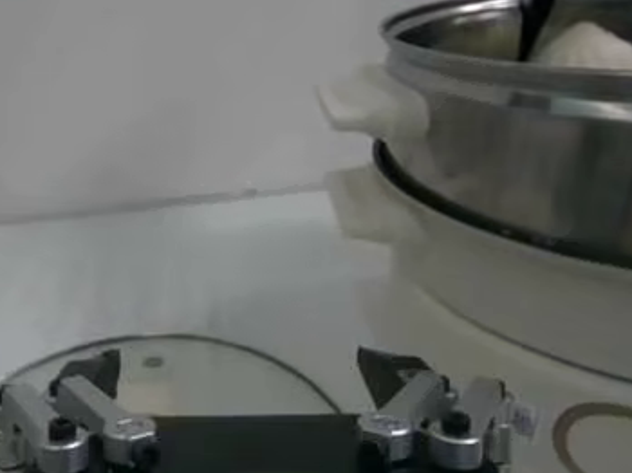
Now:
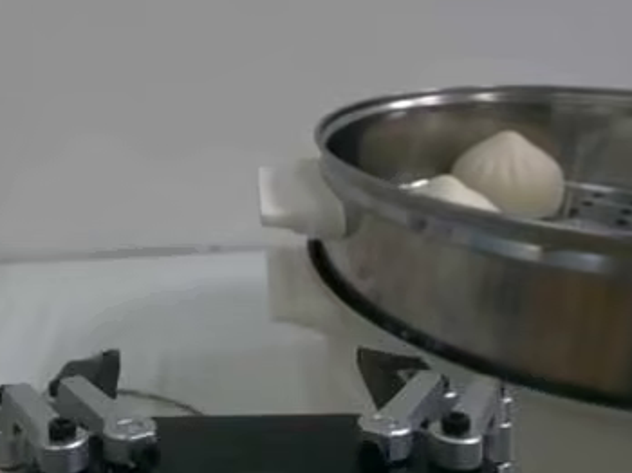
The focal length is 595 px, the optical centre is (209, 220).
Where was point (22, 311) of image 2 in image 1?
[58, 264]
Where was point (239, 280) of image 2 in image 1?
[280, 221]
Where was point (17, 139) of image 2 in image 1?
[38, 88]
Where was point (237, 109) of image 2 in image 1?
[268, 40]
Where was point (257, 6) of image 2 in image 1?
out of view
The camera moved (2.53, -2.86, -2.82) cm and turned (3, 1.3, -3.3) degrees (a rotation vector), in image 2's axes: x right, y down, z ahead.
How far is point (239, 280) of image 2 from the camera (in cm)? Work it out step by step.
In image 1: (280, 221)
Lens distortion: small
Corrected for the turn = (280, 221) rotated by (-3, -1.3, 3.3) degrees = (265, 256)
Parallax in x = 265 − 239 = 26 px
Pixels from centre = 265 − 209 = 56 px
Depth = (focal length × move right − pixels from centre × move ahead) ÷ parallax = (595 × 2.53 − 56 × (-2.82)) ÷ 26 = (1505.35 − (-157.92)) ÷ 26 = 1663.27 ÷ 26 = 64.0 cm
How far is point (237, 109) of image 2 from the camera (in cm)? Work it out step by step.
In image 1: (268, 40)
Lens distortion: small
Corrected for the turn = (268, 40) rotated by (-3, -1.3, 3.3) degrees = (263, 77)
Parallax in y = 77 − 109 = -32 px
Pixels from centre = 77 − 220 = -143 px
Depth = (focal length × move down − pixels from centre × move ahead) ÷ parallax = (595 × (-2.86) − (-143) × (-2.82)) ÷ (-32) = (-1701.7 − 403.26) ÷ (-32) = -2104.96 ÷ (-32) = 65.8 cm
